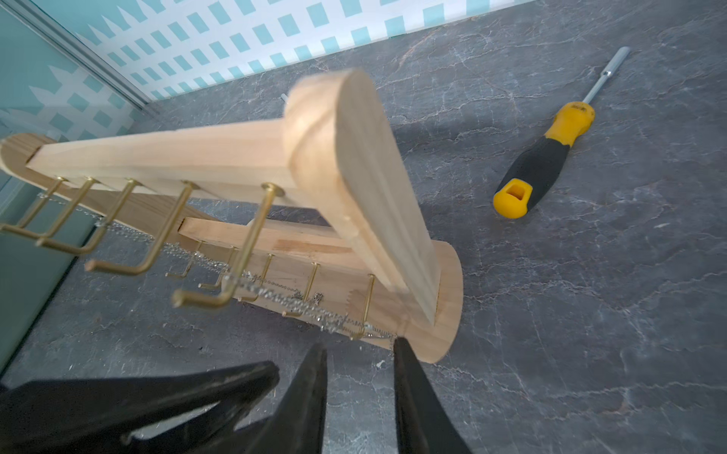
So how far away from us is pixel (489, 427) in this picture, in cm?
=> 16.7 cm.
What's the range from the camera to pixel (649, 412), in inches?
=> 5.7 in.
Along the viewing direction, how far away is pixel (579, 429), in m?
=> 0.152 m.
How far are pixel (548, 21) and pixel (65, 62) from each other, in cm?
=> 95.4 cm.
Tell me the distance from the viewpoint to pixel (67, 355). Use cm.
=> 35.7 cm.
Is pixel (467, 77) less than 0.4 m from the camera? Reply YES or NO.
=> YES.
